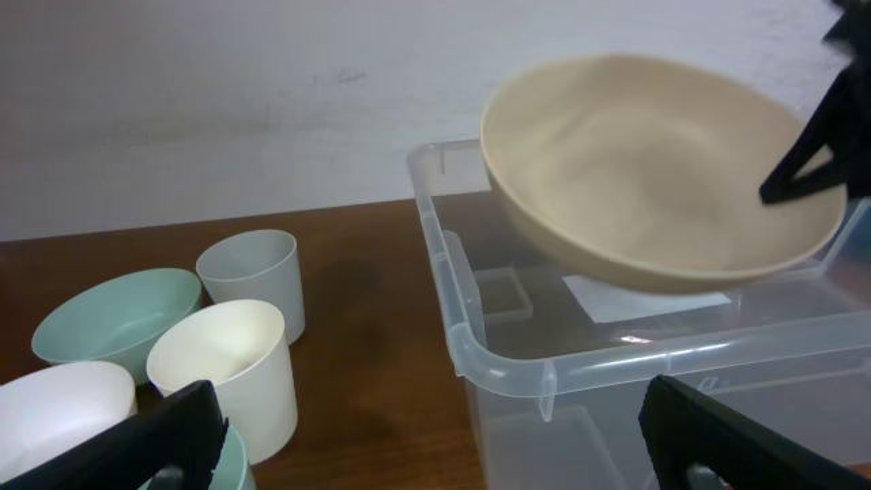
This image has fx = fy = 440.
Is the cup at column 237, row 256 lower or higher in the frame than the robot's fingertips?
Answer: higher
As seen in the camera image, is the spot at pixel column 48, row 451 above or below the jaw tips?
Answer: below
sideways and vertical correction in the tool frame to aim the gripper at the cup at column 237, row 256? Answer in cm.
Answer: left: 16.7, then down: 9.8
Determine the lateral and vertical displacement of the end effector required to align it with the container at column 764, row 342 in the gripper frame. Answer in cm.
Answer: right: 11.7, then down: 2.7
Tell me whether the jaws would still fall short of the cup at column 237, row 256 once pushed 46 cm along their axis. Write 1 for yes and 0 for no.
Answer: 0
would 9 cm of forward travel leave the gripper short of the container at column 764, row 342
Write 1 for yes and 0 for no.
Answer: 0
